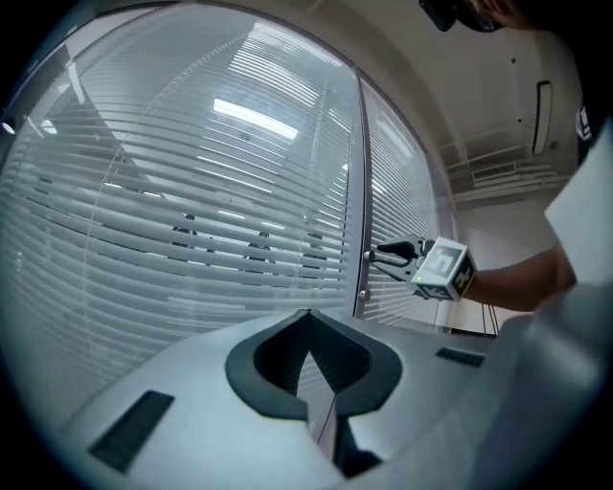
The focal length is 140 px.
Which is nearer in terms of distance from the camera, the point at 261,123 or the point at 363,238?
the point at 261,123

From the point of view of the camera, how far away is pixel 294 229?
0.265 metres

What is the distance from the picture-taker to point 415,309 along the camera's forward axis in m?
0.554

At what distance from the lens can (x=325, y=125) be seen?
0.325 metres

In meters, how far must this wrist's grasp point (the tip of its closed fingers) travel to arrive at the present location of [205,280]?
0.171

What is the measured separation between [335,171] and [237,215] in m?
0.253

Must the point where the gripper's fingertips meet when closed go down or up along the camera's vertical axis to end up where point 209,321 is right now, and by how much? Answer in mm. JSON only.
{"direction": "down", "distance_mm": 63}

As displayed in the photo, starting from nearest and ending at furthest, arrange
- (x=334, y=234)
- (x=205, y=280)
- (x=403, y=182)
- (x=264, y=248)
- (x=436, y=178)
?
(x=205, y=280), (x=264, y=248), (x=334, y=234), (x=403, y=182), (x=436, y=178)

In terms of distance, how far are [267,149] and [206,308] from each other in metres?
0.293

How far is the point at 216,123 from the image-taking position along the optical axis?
18.9cm

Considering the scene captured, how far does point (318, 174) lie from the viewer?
0.302 meters

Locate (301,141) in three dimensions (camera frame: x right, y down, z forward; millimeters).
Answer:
(-13, -230, 283)

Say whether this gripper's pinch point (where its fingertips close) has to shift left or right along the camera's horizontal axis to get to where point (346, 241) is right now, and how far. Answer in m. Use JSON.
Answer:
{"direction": "right", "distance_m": 0.083}

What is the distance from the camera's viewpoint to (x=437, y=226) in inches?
33.64

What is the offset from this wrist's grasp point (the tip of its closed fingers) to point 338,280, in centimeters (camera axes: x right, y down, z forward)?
(6.2, 3.0, 20.4)

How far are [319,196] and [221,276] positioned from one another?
9.39 inches

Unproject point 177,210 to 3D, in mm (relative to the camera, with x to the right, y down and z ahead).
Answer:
(-186, -49, 164)

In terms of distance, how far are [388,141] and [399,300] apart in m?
0.687

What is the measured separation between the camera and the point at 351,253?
1.110 ft

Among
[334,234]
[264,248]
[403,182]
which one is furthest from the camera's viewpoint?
[403,182]

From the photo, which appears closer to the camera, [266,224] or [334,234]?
[266,224]

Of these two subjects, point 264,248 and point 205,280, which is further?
point 264,248

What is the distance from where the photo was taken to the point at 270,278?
235 millimetres

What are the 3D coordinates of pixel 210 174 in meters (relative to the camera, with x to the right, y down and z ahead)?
(-0.152, -0.109, 0.190)

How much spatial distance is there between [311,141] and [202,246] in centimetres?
31.6

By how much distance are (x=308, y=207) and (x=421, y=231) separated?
0.698 m

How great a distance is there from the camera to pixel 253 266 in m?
0.221
